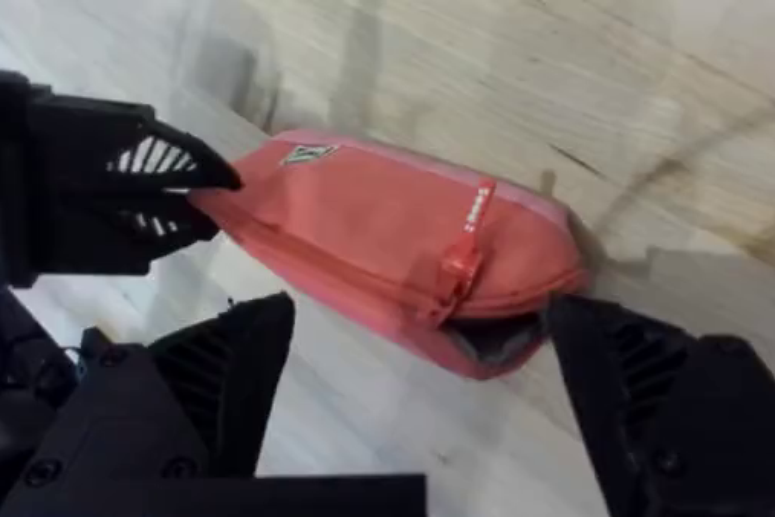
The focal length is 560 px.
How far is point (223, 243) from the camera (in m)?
0.453
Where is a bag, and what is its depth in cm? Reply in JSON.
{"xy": [422, 245], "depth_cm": 27.4}
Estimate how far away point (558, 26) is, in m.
0.286
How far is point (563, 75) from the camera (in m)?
0.289
